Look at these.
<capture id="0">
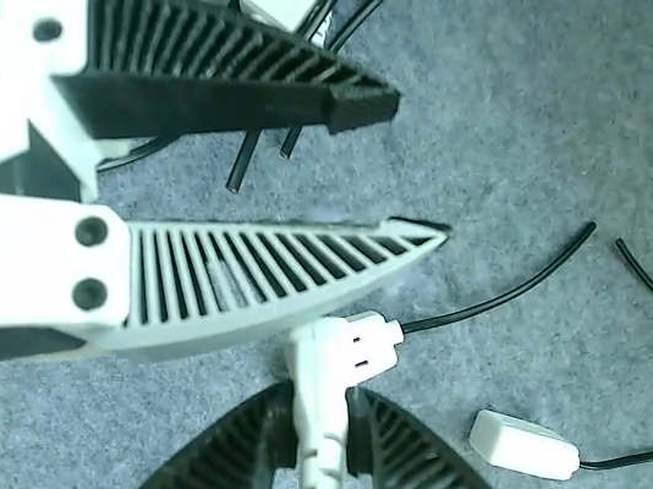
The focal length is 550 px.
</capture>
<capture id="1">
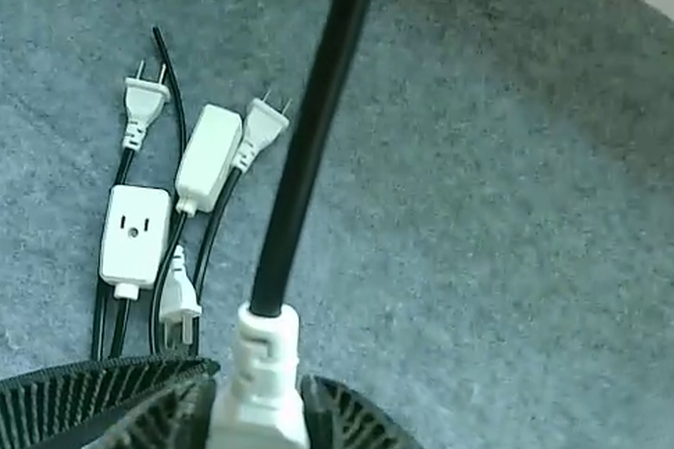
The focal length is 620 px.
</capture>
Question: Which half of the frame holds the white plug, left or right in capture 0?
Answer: right

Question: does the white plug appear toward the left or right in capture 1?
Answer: left

